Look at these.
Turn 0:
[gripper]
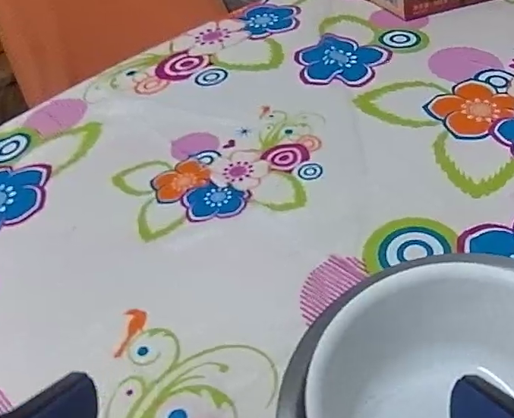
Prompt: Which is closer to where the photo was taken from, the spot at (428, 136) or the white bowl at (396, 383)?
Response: the white bowl at (396, 383)

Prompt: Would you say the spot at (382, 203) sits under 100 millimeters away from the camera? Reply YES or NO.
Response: NO

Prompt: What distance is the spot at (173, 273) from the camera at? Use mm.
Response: ~301 millimeters

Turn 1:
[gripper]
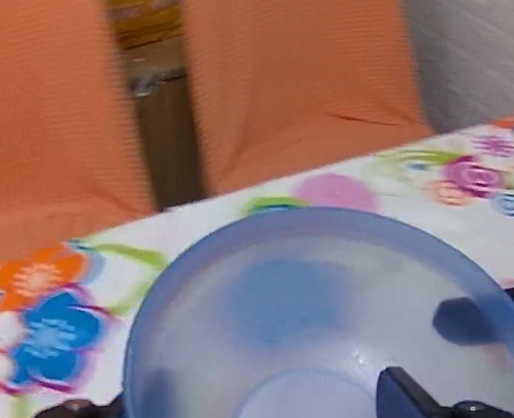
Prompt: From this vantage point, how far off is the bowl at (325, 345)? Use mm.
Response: ~146 millimeters

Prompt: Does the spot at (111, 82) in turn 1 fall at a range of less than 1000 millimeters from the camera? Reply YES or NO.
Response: YES

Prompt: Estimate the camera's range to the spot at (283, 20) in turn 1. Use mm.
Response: ~792 millimeters

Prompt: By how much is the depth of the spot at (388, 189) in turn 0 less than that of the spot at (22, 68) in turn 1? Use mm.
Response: 320 millimeters

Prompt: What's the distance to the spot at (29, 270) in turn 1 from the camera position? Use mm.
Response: ~333 millimeters

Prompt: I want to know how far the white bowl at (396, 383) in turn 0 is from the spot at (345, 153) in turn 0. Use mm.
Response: ~177 millimeters

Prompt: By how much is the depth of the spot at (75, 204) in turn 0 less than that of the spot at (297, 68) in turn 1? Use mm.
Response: 472 millimeters

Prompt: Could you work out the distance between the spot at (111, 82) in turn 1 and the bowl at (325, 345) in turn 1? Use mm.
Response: ~601 millimeters

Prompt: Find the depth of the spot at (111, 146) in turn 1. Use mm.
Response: ~706 millimeters

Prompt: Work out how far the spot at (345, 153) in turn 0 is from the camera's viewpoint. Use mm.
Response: ~357 millimeters

